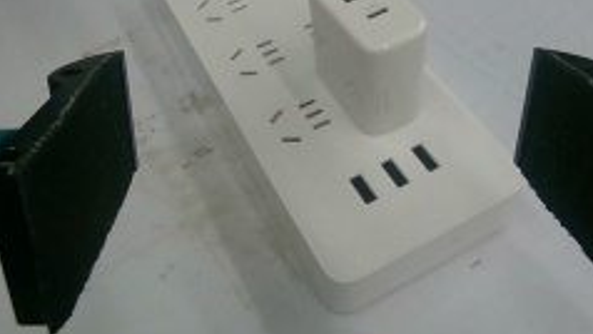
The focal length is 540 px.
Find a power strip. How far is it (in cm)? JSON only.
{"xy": [392, 195], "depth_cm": 19.7}
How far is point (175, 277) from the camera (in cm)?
21.5
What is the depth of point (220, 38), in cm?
25.8
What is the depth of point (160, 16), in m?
0.317
